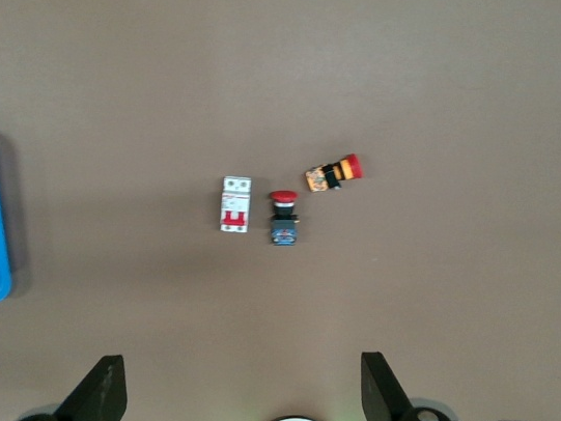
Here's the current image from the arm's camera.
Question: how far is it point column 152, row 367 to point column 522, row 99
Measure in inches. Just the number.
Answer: 28.1

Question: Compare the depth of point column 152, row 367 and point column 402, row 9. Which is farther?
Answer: point column 152, row 367

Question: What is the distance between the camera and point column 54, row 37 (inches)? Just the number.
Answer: 21.7

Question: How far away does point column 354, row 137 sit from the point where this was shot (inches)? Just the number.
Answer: 23.3

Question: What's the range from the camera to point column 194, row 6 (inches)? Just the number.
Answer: 21.6

